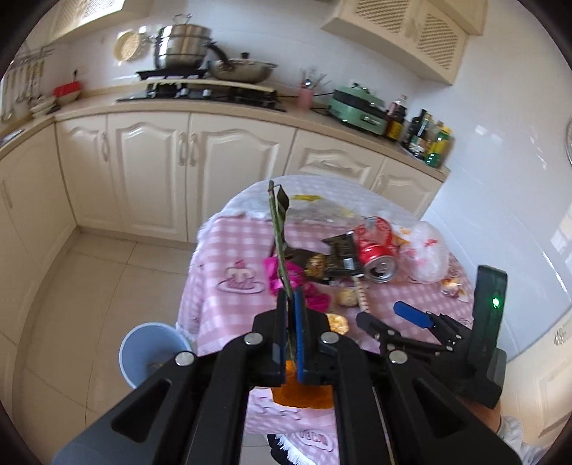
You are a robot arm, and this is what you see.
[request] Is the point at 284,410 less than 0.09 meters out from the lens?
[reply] No.
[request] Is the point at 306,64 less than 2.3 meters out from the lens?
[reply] Yes.
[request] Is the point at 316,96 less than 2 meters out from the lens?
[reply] Yes.
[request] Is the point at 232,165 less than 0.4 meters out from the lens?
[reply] No.
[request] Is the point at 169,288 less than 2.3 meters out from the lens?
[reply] Yes.
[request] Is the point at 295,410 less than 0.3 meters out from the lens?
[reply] Yes.
